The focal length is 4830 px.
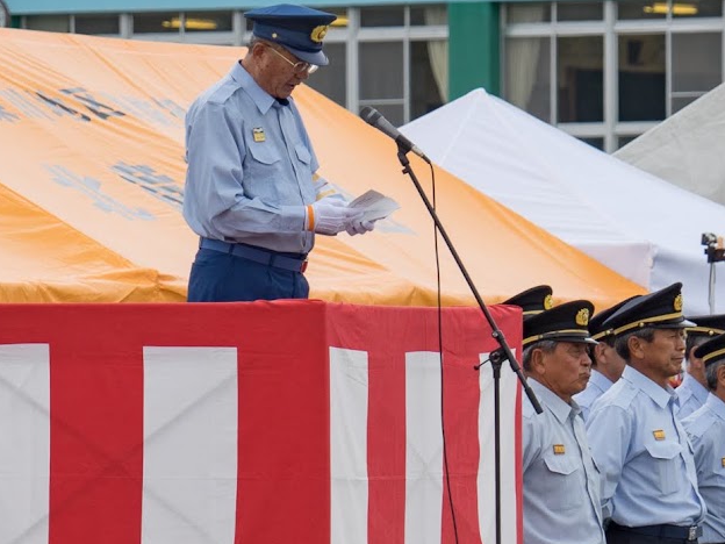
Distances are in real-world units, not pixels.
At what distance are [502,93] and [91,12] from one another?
19.2 ft

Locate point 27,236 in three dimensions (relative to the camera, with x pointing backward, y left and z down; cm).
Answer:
(-2209, 153, -16)

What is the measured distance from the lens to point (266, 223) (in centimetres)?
1420

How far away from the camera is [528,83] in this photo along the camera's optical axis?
67.5m

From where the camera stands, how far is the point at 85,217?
22697 mm

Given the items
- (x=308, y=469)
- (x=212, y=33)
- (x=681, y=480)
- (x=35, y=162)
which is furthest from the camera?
(x=212, y=33)

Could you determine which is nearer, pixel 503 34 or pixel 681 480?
pixel 681 480

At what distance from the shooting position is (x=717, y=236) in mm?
27353

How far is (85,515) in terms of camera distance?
1314 centimetres

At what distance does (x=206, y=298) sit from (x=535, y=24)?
52965 mm

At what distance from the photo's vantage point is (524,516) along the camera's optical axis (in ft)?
55.1

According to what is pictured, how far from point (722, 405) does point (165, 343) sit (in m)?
5.90

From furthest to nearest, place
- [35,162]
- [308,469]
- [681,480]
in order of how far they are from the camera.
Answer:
1. [35,162]
2. [681,480]
3. [308,469]

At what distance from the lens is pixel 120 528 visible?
42.9 ft

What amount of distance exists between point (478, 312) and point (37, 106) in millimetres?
11715

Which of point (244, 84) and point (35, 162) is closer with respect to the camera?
point (244, 84)

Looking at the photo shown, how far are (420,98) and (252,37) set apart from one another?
52.9 m

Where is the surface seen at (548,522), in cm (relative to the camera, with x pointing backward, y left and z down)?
(-1665, -64, 86)

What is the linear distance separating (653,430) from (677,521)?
1.18 ft

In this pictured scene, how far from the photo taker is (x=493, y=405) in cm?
1426

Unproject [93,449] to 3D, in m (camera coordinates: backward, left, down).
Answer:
(-13.15, 0.73, 0.48)

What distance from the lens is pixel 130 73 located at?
28096mm

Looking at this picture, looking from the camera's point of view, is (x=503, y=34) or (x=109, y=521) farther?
(x=503, y=34)
